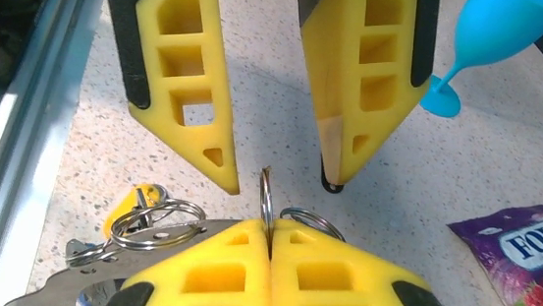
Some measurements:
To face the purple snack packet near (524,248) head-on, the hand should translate 22.7 centimeters to the right and 19.6 centimeters down.
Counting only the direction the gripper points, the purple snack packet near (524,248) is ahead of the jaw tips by 17.6 centimeters.
